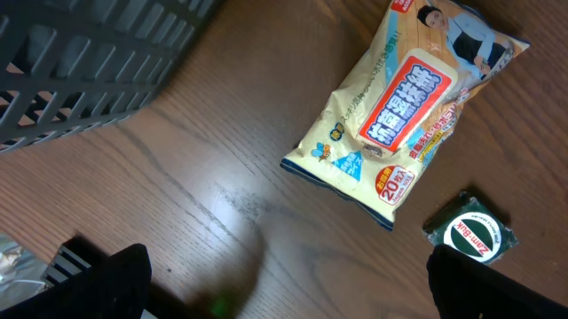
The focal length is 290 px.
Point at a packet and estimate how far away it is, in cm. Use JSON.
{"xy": [435, 57], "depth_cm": 24.2}
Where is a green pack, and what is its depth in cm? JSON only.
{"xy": [464, 227], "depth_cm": 29.3}
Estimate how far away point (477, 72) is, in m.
0.242
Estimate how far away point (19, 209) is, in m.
0.360
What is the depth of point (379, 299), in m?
0.339
